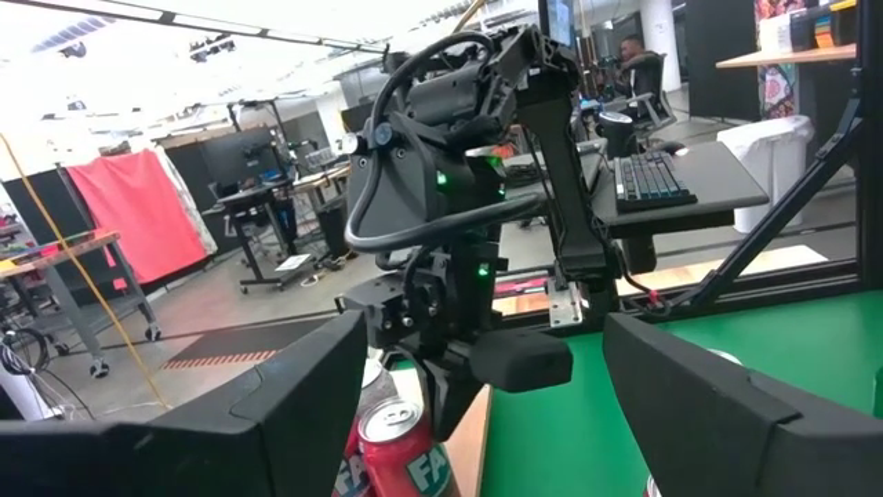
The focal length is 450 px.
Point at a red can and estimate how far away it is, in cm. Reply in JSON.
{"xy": [406, 460], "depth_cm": 32.9}
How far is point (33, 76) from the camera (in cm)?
449.3
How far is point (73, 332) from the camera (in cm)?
387.5
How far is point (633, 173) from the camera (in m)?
1.145
